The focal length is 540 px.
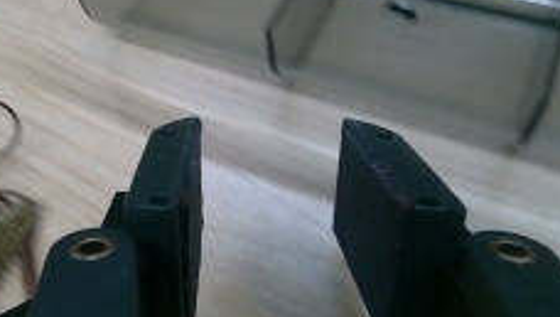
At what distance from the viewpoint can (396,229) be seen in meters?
0.075

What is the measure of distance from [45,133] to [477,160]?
0.374 ft

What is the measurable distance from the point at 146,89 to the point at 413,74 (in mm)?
73

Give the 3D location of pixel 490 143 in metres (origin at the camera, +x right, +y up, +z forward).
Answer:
(0.050, 0.004, 0.133)

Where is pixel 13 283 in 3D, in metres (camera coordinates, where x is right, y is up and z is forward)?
(-0.063, -0.030, 0.122)

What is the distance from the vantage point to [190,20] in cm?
13.9

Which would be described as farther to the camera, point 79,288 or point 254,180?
point 254,180

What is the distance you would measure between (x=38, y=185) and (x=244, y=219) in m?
0.057

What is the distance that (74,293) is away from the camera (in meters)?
0.059

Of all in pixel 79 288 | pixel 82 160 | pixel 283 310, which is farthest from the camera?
pixel 82 160

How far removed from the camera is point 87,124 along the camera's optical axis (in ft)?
0.479

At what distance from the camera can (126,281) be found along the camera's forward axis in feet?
0.199

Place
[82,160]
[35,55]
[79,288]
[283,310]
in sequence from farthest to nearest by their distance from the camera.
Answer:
[35,55] > [82,160] > [283,310] > [79,288]

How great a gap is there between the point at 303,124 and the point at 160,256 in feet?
0.250

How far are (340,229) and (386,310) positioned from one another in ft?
0.090

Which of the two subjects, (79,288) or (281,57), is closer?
(79,288)

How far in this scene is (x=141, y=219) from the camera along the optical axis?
0.228ft

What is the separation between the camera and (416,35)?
0.123 m

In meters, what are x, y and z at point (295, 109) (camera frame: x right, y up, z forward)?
(0.004, 0.013, 0.143)

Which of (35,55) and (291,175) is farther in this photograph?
(35,55)

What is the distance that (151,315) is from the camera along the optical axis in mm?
73

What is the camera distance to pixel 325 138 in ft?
0.451

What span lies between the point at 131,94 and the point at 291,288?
0.239 ft
